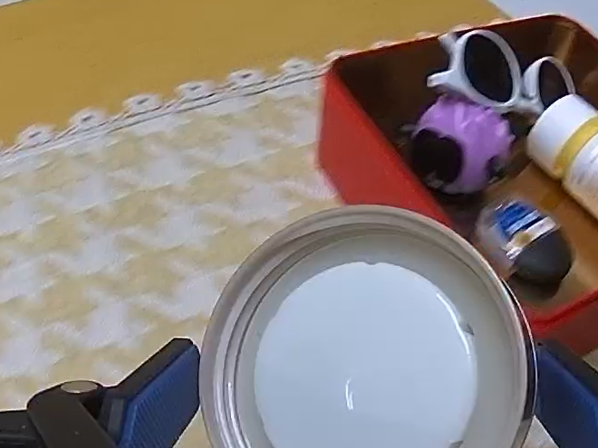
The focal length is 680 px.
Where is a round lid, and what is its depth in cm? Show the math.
Location: (369, 355)
Edges: (201, 373), (533, 373)
Apparent size = 533 - 201 = 332 px
Real size ~ 6.8 cm
Depth = focal length * real size / apparent size = 680 * 6.8 / 332 = 13.9 cm
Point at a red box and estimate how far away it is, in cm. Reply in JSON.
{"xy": [379, 93], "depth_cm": 39.0}
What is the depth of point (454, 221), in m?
0.369
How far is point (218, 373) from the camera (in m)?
0.138
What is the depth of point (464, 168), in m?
0.349
